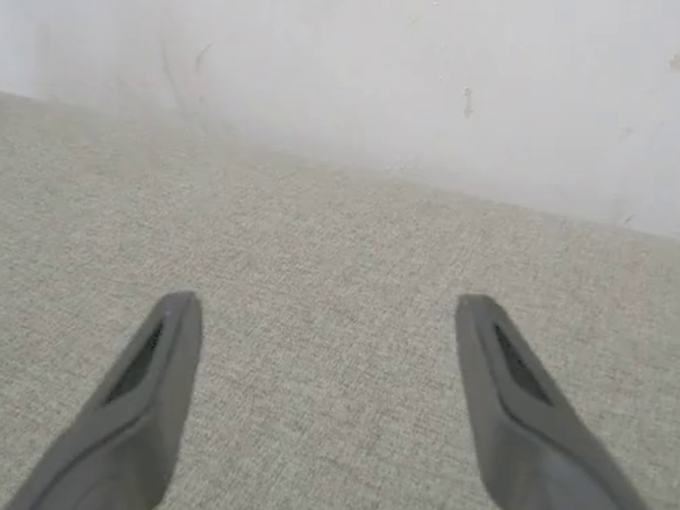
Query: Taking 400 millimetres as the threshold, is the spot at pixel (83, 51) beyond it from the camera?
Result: Yes
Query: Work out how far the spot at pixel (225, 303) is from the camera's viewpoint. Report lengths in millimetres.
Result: ~245 millimetres
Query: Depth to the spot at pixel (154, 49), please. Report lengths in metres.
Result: ~0.571 metres
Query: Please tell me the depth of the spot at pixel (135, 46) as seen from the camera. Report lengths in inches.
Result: ~22.8 inches
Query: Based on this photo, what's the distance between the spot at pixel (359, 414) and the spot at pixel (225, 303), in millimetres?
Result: ~70 millimetres
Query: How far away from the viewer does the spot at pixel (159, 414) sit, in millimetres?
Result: ~86 millimetres
